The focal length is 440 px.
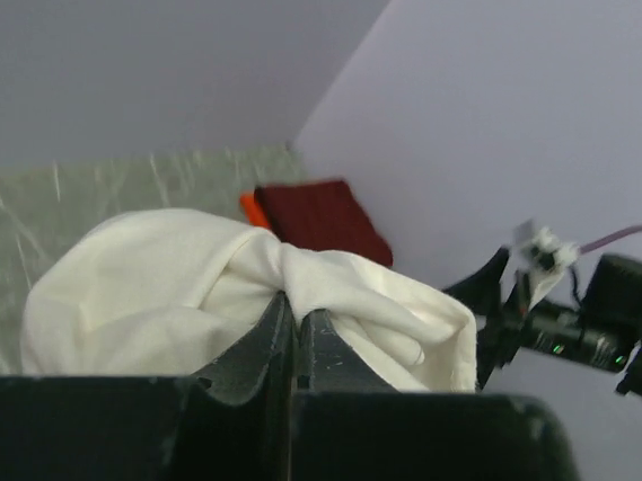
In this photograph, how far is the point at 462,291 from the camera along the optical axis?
533 mm

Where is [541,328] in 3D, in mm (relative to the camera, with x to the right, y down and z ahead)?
(226, 90, 448)

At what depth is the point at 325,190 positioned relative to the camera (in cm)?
87.9

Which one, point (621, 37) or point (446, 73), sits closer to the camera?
point (621, 37)

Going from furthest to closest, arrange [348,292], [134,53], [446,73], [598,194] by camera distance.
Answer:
[446,73] > [598,194] > [134,53] > [348,292]

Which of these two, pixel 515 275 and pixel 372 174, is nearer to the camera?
pixel 515 275

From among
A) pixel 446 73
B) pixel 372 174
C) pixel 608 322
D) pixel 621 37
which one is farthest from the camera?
pixel 372 174

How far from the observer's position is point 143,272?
168 millimetres

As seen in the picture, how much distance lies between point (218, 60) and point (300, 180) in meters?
0.333

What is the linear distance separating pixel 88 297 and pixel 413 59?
30.25 inches

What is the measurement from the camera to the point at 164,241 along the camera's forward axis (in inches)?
6.78

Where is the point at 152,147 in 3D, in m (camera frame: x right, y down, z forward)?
(-0.271, -0.151, 0.714)

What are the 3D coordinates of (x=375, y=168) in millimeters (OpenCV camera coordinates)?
(109, -145, 895)

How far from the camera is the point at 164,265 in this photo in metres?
0.167

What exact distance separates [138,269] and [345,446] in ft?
0.510

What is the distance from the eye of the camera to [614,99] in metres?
0.635

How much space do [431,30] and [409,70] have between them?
74mm

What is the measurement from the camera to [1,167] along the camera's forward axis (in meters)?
0.563

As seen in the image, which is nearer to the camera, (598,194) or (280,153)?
(598,194)

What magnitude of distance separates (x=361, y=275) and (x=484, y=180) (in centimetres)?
67.9

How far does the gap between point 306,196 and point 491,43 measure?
15.76 inches

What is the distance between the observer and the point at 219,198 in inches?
30.01

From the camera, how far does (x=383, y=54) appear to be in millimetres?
834
